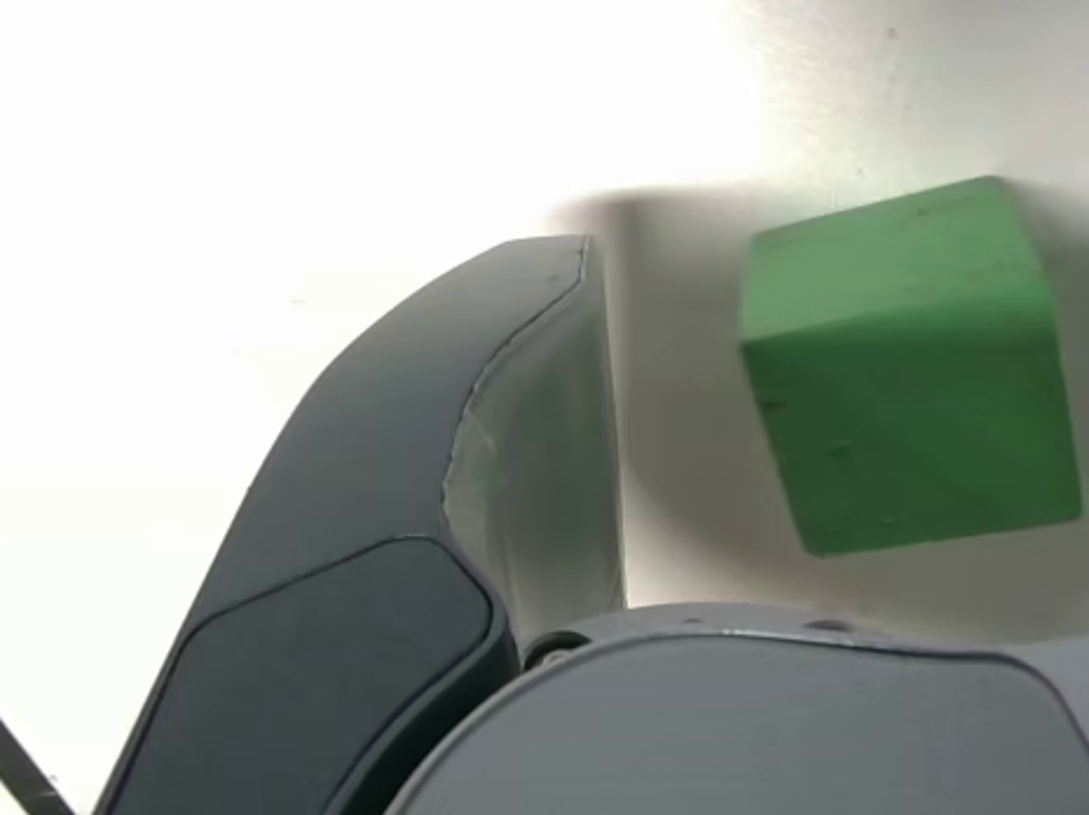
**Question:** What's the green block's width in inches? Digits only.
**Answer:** 1.5

